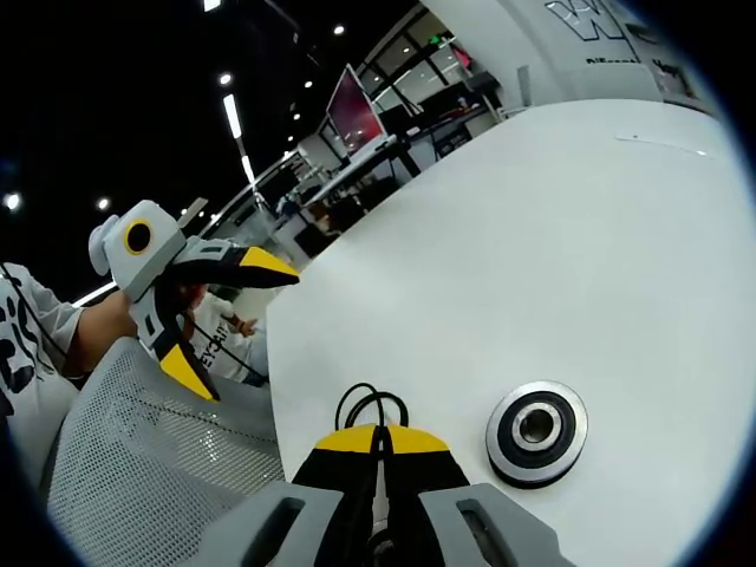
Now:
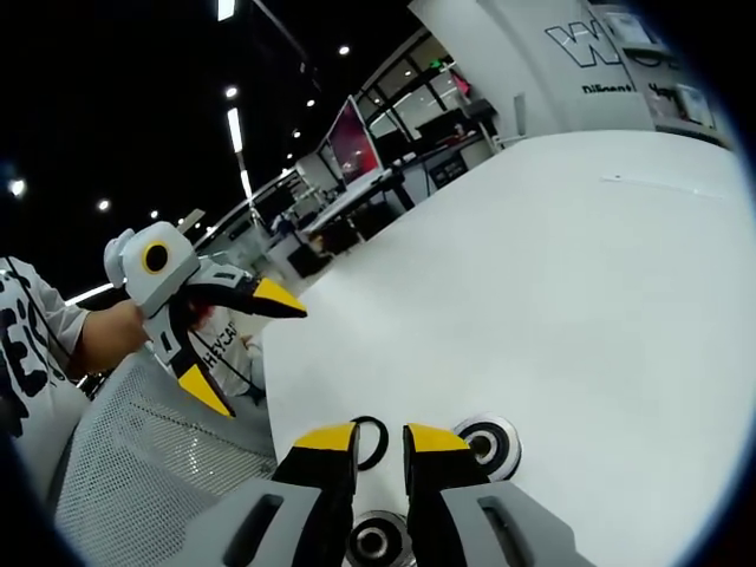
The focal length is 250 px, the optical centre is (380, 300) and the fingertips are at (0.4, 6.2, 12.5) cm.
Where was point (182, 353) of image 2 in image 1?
[166, 335]
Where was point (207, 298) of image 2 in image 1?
[195, 276]
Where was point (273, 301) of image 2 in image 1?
[261, 268]
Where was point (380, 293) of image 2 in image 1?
[389, 256]
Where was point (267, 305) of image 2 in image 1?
[256, 274]
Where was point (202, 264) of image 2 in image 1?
[189, 241]
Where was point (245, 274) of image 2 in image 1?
[232, 245]
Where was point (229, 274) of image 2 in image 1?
[216, 247]
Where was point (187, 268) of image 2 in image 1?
[172, 247]
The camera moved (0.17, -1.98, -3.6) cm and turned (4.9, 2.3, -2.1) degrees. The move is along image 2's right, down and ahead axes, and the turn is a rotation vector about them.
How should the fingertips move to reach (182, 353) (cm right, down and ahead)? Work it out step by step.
In image 1: (166, 335)
Lens distortion: too large to triangulate
Depth by eye ≈ 14.4 cm
Right of the camera ≈ -15.3 cm
Down from the camera ≈ 4.1 cm
From the fingertips = (right, down, depth) - fingertips = (-15.3, 4.1, 14.4) - (0.4, 6.2, 12.5) = (-15.7, -2.1, 1.9) cm
Would the fingertips close on that exact spot? no
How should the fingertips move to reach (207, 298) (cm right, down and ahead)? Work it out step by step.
In image 1: (195, 276)
Lens distortion: too large to triangulate
Depth by eye ≈ 19.7 cm
Right of the camera ≈ -16.6 cm
Down from the camera ≈ -0.2 cm
From the fingertips = (right, down, depth) - fingertips = (-16.6, -0.2, 19.7) - (0.4, 6.2, 12.5) = (-17.0, -6.4, 7.2) cm
Would the fingertips close on that exact spot? no
